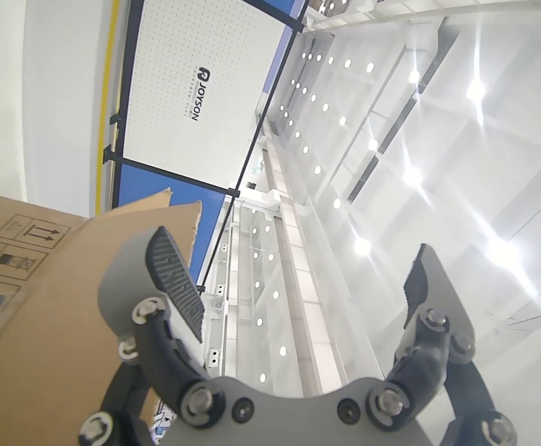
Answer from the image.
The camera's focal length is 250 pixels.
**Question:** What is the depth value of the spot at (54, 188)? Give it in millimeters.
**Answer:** roughly 1634 millimeters

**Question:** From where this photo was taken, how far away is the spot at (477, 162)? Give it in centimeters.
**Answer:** roughly 514.6 centimeters

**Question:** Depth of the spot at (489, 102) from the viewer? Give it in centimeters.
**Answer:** roughly 501.2 centimeters

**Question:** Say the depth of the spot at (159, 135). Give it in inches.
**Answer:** roughly 86.7 inches

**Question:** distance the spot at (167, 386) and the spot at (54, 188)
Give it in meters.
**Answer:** roughly 2.057 meters

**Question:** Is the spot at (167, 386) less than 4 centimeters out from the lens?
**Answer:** no

